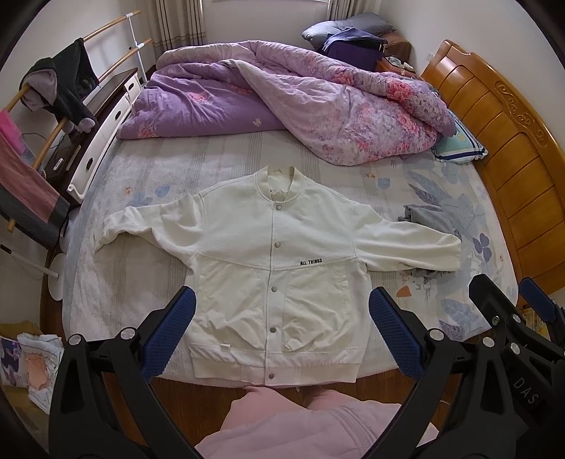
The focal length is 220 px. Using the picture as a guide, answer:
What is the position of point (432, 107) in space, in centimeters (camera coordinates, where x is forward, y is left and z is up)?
(67.1, -65.8, 52.7)

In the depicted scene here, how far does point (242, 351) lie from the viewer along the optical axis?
0.49 meters

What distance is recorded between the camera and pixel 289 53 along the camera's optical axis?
3.055ft

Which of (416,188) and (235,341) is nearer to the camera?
(235,341)

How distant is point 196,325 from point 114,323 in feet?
1.00

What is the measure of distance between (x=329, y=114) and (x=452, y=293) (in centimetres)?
84.6

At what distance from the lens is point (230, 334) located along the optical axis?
0.50 metres

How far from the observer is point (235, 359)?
473mm

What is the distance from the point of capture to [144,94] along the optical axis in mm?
787

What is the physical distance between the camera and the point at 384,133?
0.74 metres

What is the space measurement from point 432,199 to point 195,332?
3.307ft

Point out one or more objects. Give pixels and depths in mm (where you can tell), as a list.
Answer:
- clothes rack (49, 142)
- white snap-button jacket (275, 261): 612 mm
- rumpled purple floral quilt (290, 102): 753 mm

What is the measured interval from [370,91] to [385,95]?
0.228 feet

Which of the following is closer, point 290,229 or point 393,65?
point 290,229

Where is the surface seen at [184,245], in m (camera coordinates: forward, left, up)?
(0.600, 0.294, -0.053)

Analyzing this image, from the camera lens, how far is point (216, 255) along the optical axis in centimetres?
59.9

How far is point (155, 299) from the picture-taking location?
1.763ft

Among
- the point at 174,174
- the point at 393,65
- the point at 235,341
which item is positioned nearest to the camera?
the point at 235,341
